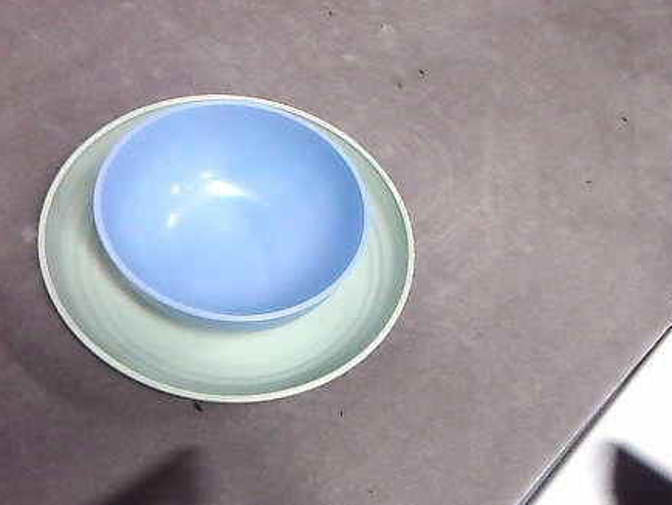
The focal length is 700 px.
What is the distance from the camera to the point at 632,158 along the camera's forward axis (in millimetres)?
515

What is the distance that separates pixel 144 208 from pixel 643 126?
376 mm

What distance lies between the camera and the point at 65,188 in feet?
1.305

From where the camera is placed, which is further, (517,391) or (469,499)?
(517,391)

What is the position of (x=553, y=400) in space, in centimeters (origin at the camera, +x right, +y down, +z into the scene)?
(12.7, 8.7, 39.9)

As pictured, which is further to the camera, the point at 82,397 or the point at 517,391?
the point at 517,391

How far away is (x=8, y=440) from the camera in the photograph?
0.346 m

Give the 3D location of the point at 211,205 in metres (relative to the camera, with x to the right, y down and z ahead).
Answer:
(-0.072, -0.027, 0.421)

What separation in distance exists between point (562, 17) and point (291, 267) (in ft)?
1.148

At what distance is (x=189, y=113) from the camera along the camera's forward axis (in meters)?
0.410

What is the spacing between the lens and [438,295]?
1.398 feet

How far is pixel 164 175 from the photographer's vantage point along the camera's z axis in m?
0.412

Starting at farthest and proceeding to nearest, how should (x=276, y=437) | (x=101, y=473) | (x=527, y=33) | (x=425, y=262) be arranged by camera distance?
(x=527, y=33)
(x=425, y=262)
(x=276, y=437)
(x=101, y=473)

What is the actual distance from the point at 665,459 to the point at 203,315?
27.5cm

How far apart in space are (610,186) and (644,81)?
12.6 centimetres

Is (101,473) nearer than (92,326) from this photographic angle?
Yes

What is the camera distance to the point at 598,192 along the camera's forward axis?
491 millimetres

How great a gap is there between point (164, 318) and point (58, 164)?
0.123 metres

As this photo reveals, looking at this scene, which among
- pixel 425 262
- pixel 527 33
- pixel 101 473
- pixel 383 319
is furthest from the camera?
pixel 527 33

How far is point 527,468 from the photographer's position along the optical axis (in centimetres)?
37.5

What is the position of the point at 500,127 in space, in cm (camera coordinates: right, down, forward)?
(12.0, -9.1, 50.8)

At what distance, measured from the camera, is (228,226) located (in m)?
0.417

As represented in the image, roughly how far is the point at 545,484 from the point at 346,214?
0.188 metres
